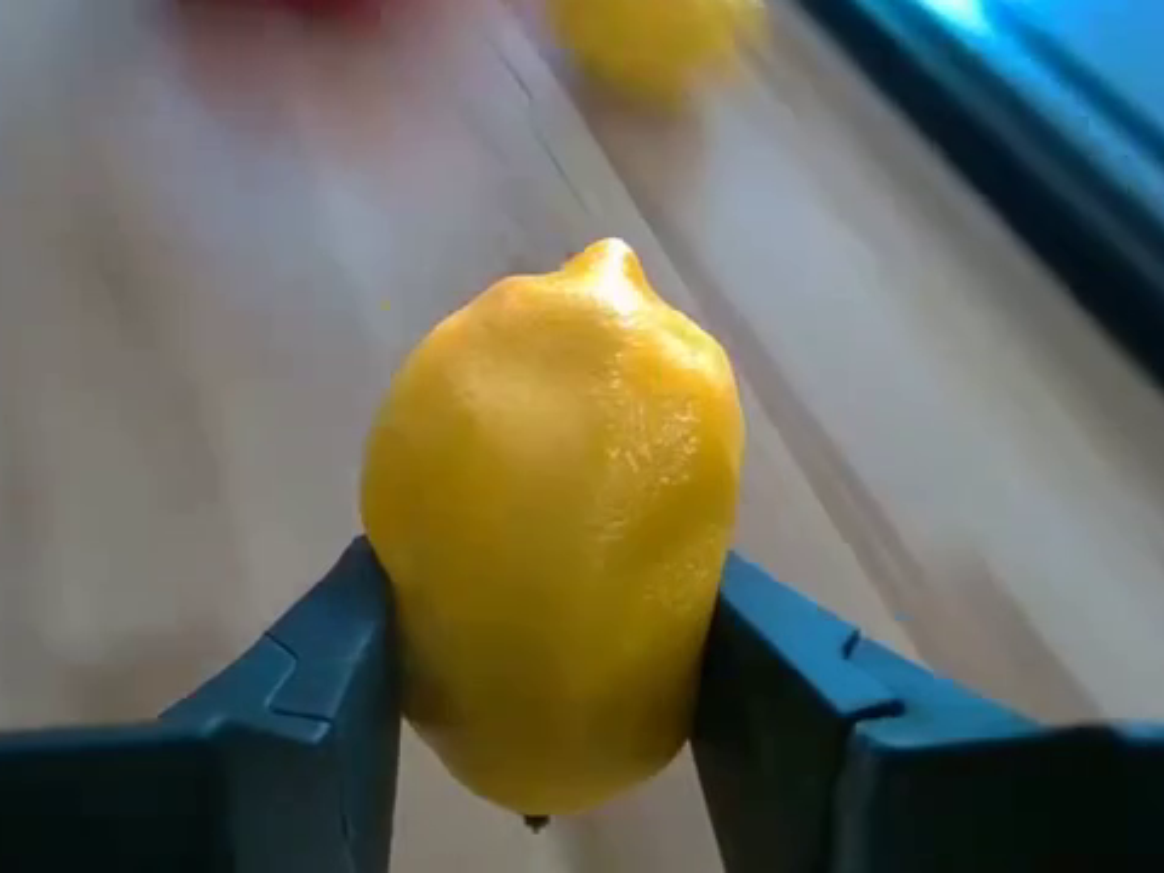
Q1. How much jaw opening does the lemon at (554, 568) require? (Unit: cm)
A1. It measures about 3.9 centimetres.

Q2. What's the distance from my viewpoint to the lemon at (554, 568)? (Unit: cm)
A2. I'd estimate 7.9 centimetres.

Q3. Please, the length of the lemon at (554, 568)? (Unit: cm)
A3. 6.1 centimetres or so.

